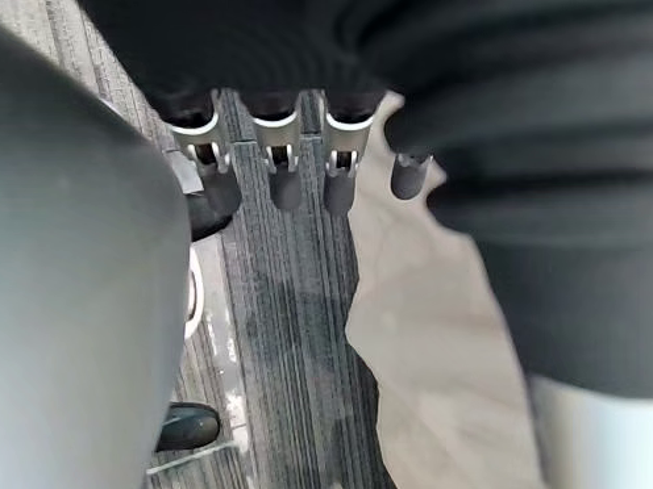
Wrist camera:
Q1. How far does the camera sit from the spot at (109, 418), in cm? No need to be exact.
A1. 11 cm

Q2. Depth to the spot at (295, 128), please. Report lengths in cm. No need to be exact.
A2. 14 cm

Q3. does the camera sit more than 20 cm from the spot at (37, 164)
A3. nope

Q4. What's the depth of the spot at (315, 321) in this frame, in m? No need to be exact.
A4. 0.65 m

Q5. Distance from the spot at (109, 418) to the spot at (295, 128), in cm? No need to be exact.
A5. 10 cm

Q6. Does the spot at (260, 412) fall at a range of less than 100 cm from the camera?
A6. yep

